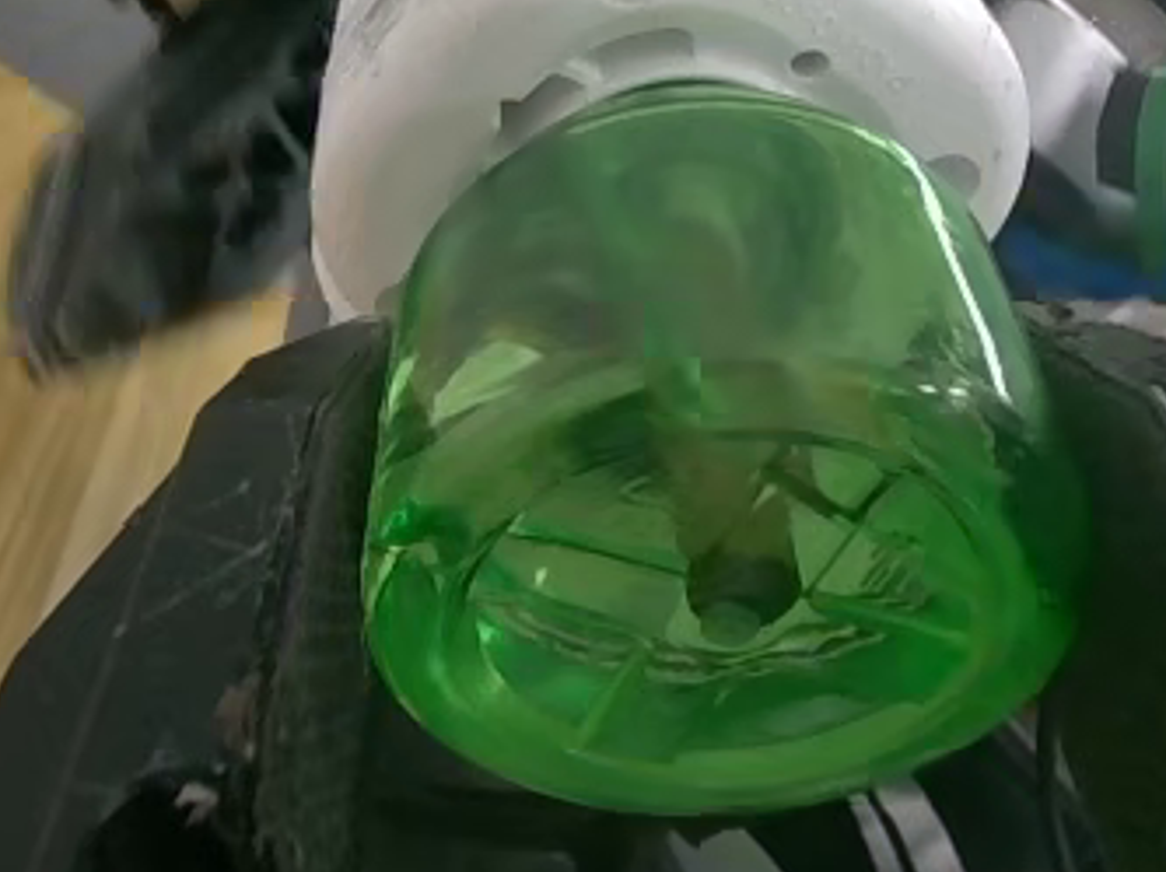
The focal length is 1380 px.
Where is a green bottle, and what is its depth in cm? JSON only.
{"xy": [733, 516], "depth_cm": 8.1}
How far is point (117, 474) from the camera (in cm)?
42.3
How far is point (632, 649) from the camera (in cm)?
8.8
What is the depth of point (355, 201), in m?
0.107
